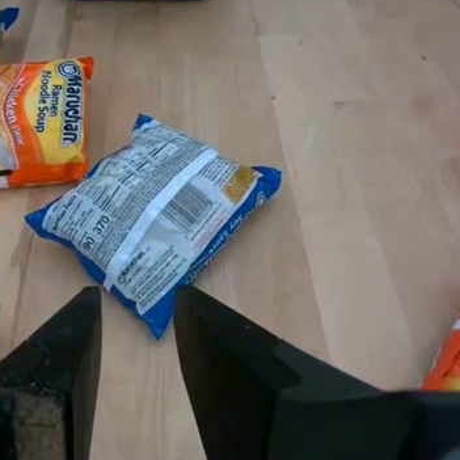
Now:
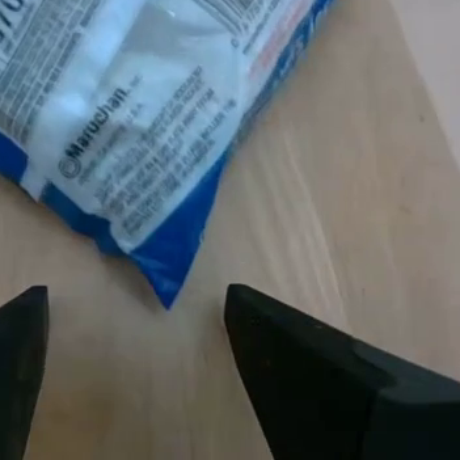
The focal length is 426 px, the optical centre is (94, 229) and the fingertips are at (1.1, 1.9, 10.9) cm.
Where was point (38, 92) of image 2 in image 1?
[111, 251]
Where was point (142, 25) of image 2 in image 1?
[151, 230]
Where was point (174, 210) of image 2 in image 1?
[160, 299]
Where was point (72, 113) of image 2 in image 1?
[123, 259]
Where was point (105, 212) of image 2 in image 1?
[134, 298]
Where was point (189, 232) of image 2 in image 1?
[167, 308]
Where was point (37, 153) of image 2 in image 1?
[109, 273]
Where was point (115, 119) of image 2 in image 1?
[139, 263]
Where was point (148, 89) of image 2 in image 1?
[152, 253]
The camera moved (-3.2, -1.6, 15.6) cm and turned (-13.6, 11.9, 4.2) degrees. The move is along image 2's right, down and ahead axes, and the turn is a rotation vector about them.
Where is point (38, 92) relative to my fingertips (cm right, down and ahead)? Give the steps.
In image 1: (111, 251)
Lens distortion: small
Corrected for the turn = (111, 251) rotated by (13.6, -11.9, -4.2) degrees = (19, 150)
Parallax in y = 150 - 92 = 58 px
Pixels from centre = 150 - 229 = -79 px
Depth = (focal length · move down - pixels from centre · move ahead) / parallax = (426 · (-1.6) - (-79) · 15.6) / 58 = (-681.6 - (-1232.4)) / 58 = 550.8 / 58 = 9.5 cm
Right of the camera = (x - centre x) · depth / focal length = (38 - 94) · 9.5 / 426 = -1.2 cm
Down from the camera = (y - centre y) · depth / focal length = (92 - 229) · 9.5 / 426 = -3.1 cm
Offset = (right, down, depth) - fingertips = (-1.2, -3.1, 9.5) - (1.1, 1.9, 10.9) = (-2.3, -5.0, -1.4) cm
Between the fingers? no
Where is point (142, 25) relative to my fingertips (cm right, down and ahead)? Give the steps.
In image 1: (151, 230)
Lens distortion: small
Corrected for the turn = (151, 230) rotated by (13.6, -11.9, -4.2) degrees = (58, 126)
Parallax in y = 126 - 25 = 101 px
Pixels from centre = 126 - 229 = -103 px
Depth = (focal length · move down - pixels from centre · move ahead) / parallax = (426 · (-1.6) - (-103) · 15.6) / 101 = (-681.6 - (-1606.8)) / 101 = 925.2 / 101 = 9.2 cm
Right of the camera = (x - centre x) · depth / focal length = (142 - 94) · 9.2 / 426 = 1.0 cm
Down from the camera = (y - centre y) · depth / focal length = (25 - 229) · 9.2 / 426 = -4.4 cm
Offset = (right, down, depth) - fingertips = (1.0, -4.4, 9.2) - (1.1, 1.9, 10.9) = (-0.1, -6.3, -1.7) cm
Between the fingers? no
